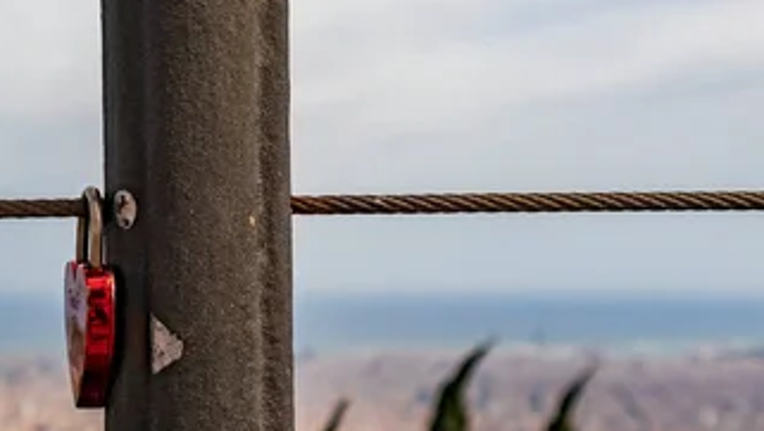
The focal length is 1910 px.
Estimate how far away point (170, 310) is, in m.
0.649
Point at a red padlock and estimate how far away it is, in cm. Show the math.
Pixel: (91, 308)
Endpoints: (91, 189), (91, 405)
Apparent span = 405 - 189 = 216 px
True span ~ 7.4 cm
Depth = focal length * true span / apparent span = 1910 * 7.4 / 216 = 65.4 cm
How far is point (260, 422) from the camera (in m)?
0.652
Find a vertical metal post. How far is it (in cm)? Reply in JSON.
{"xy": [201, 217], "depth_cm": 64.8}
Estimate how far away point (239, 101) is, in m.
0.649
